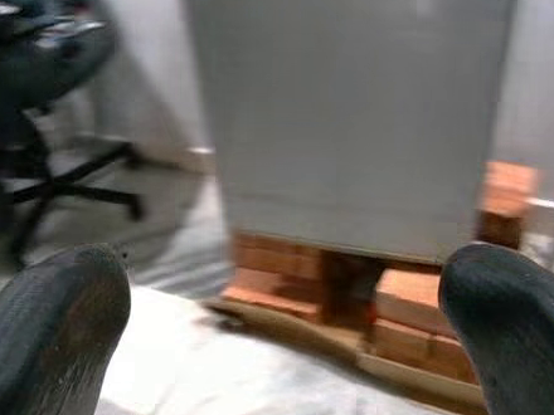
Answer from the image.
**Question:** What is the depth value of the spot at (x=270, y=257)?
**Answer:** Approx. 988 millimeters.

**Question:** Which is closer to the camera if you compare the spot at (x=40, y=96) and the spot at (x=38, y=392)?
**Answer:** The spot at (x=38, y=392).

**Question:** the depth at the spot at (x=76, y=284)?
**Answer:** Approx. 76 millimeters.

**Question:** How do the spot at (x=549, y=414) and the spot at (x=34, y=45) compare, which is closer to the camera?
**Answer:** The spot at (x=549, y=414).

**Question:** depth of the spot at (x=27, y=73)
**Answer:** Approx. 981 millimeters.

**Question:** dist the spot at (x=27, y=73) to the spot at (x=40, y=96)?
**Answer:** Approx. 49 millimeters.

